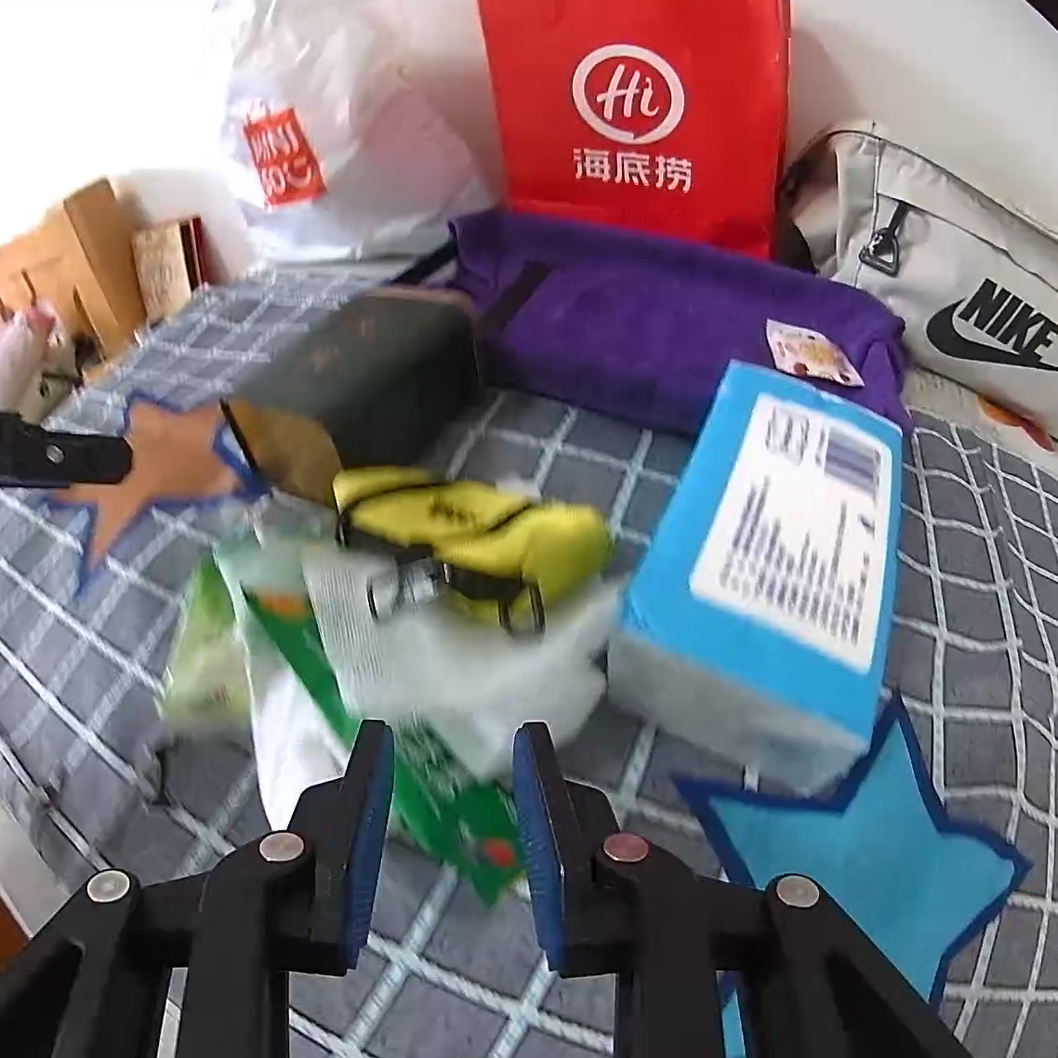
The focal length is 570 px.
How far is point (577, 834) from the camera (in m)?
0.08
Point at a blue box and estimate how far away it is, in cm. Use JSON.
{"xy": [748, 646], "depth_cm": 14.9}
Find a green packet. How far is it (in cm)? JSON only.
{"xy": [459, 818], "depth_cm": 14.6}
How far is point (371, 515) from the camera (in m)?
0.21
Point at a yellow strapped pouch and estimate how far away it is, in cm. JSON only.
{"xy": [500, 553], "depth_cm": 17.0}
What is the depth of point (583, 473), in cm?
27.3
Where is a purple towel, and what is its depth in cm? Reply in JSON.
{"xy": [619, 323], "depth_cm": 34.7}
